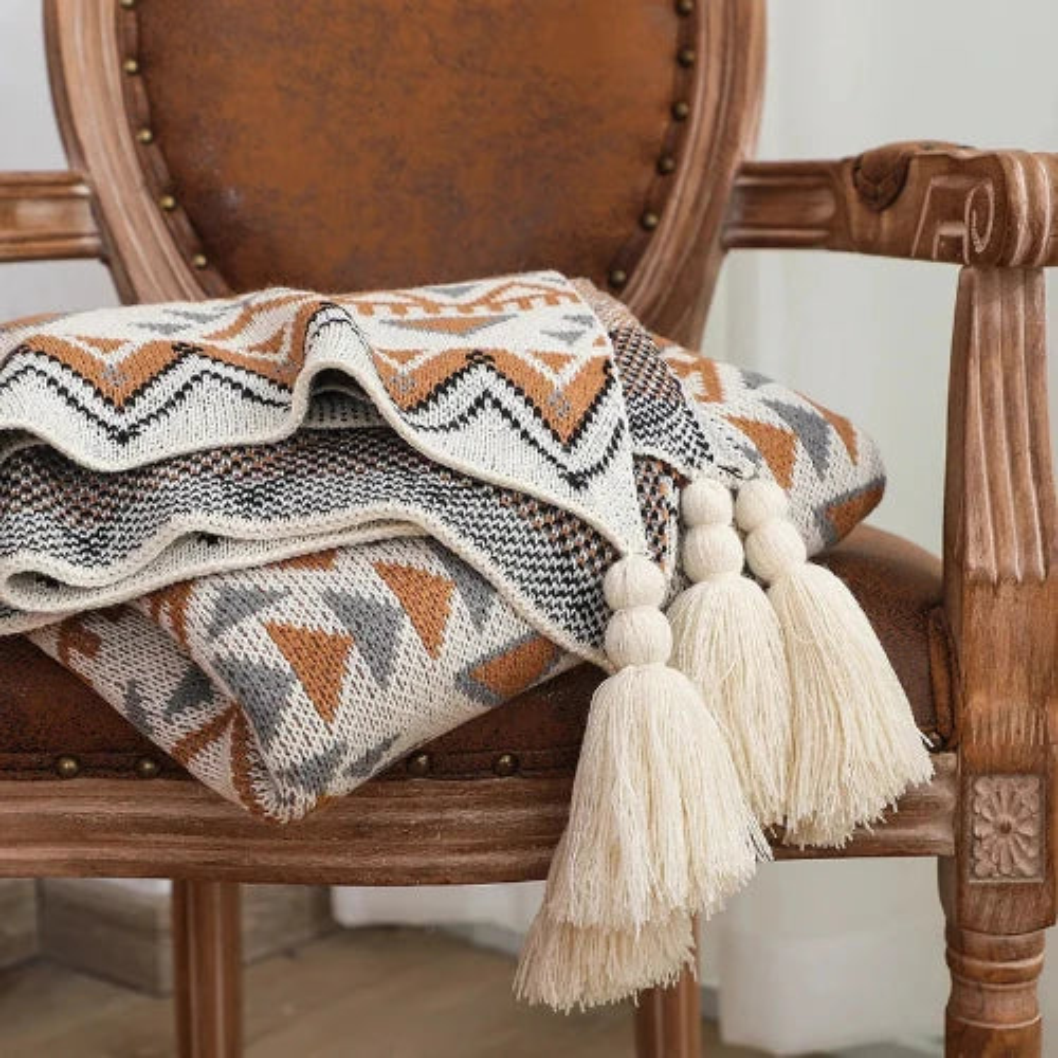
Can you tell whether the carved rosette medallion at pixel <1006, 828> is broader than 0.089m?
No
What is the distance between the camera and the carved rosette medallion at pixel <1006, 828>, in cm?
147.7cm
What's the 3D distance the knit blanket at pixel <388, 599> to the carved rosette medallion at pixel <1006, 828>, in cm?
37.1cm
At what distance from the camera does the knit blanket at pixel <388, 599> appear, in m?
1.353m
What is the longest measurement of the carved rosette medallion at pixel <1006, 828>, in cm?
5.7cm
